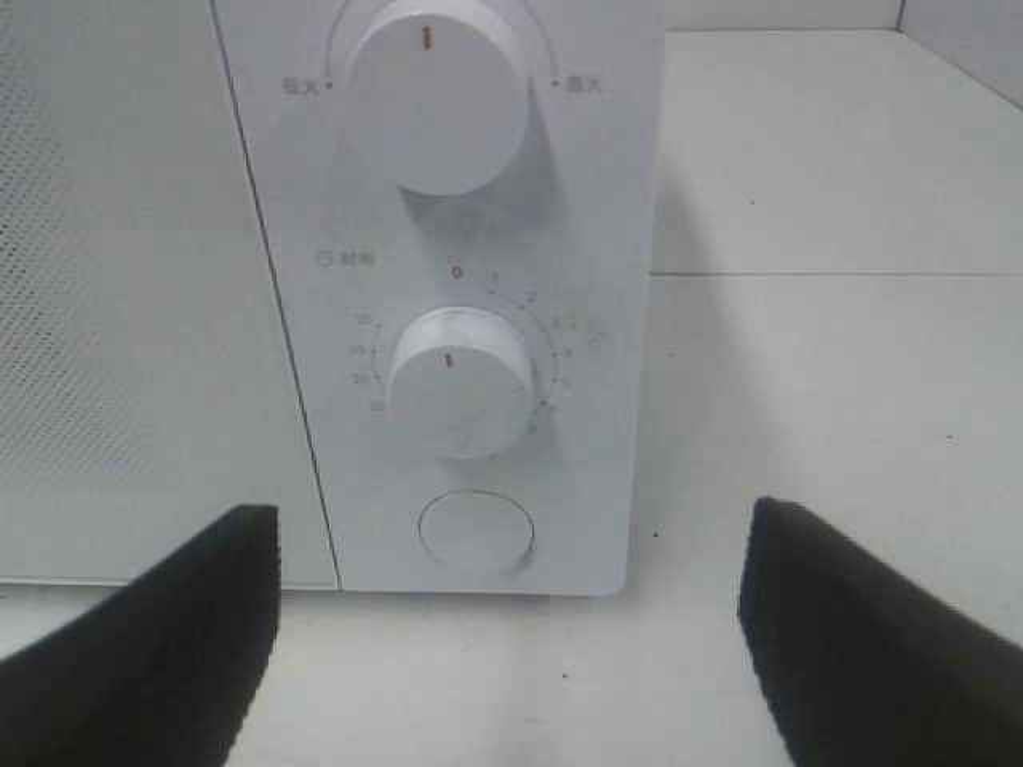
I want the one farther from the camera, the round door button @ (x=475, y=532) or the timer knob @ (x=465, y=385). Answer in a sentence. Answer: Between the round door button @ (x=475, y=532) and the timer knob @ (x=465, y=385), the greater distance from the camera belongs to the round door button.
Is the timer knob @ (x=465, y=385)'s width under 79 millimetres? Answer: Yes
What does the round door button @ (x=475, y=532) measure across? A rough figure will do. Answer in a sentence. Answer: The round door button @ (x=475, y=532) is roughly 35 millimetres across.
